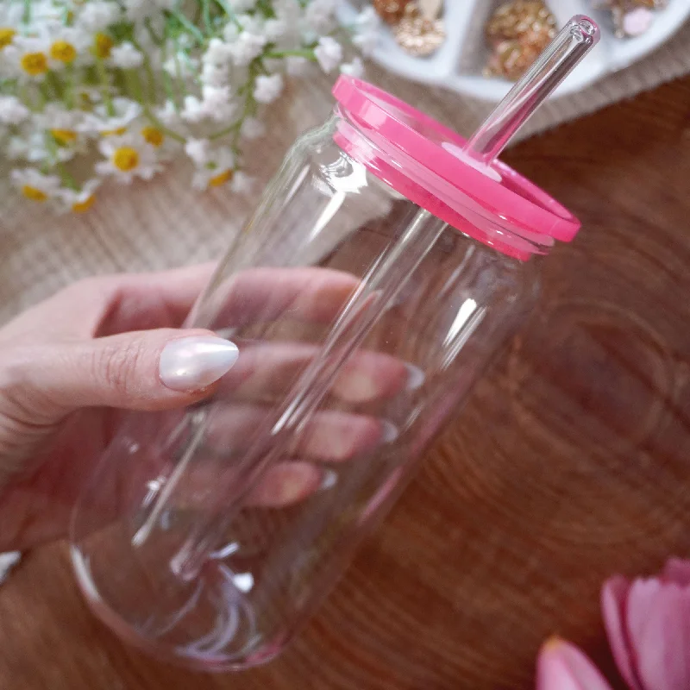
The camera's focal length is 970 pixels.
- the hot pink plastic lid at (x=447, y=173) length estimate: 65 mm
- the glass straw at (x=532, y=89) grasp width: 7 mm
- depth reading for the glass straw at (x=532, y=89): 225 mm
